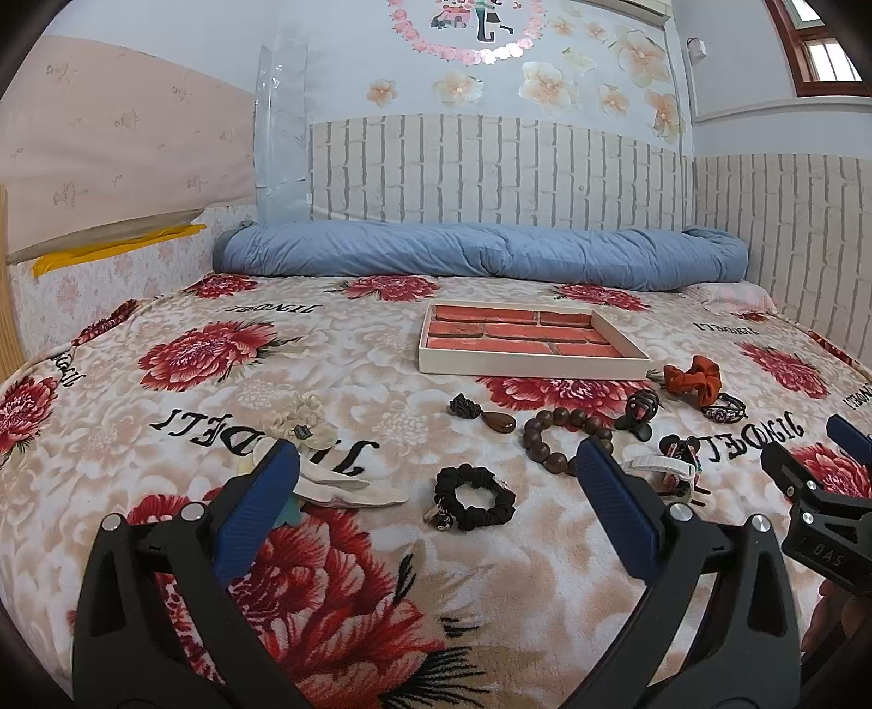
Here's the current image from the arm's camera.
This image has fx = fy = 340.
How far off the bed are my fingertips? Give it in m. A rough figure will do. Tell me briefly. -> The tips are 0.12 m up.
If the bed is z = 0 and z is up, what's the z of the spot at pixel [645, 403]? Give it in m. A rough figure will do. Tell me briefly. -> It's 0.03 m up.
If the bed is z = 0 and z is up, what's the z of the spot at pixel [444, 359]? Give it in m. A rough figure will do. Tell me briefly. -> Its height is 0.02 m.
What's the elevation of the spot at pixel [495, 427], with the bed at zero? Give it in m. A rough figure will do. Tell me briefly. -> Its height is 0.00 m.
